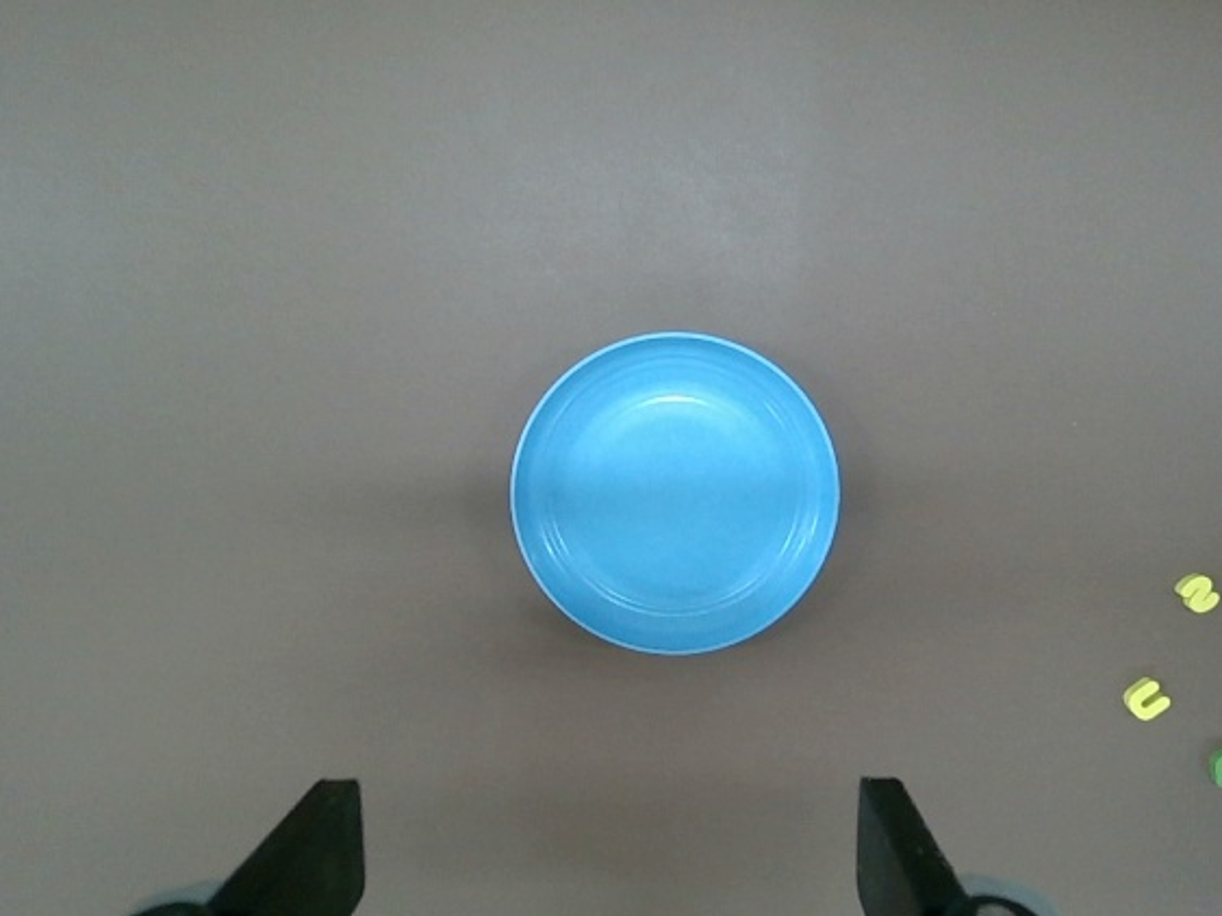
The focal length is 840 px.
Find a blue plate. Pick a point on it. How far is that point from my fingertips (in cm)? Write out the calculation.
Where the fingertips would meet: pixel (613, 796), depth: about 16.4 cm
Blue plate: pixel (676, 469), depth: about 52.3 cm
Ahead = object depth - fingertip depth = 52.3 - 16.4 = 35.9 cm
Right of the fingertips: about 1.6 cm
Down from the fingertips: about -6.7 cm
Distance = sqrt(ahead^2 + right^2 + down^2) = sqrt(35.9^2 + 1.6^2 + (-6.7)^2) = 36.6 cm
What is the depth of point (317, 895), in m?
0.131
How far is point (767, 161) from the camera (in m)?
0.496
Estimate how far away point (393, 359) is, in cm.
51.3
